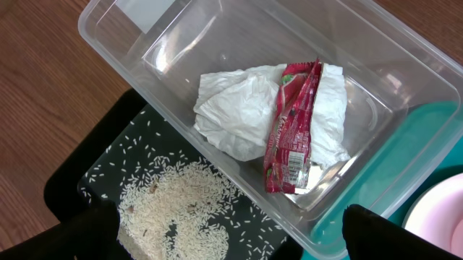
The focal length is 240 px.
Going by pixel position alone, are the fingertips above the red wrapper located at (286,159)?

no

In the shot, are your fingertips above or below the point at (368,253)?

above

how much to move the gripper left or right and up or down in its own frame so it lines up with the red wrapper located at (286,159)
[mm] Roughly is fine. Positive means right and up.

56, -59

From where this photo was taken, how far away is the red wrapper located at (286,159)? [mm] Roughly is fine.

239

